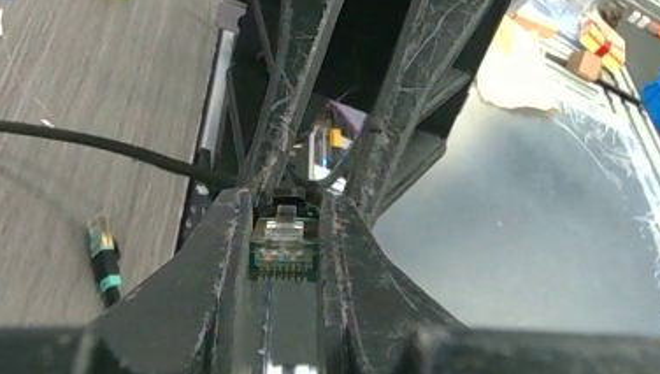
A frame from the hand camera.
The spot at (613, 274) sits 0.713 m from the camera.
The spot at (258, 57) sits 0.209 m from the camera.
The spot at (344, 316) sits 0.086 m from the camera.
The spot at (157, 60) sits 0.553 m from the camera.
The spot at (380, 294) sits 0.092 m from the camera.
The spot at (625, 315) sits 0.679 m from the camera.
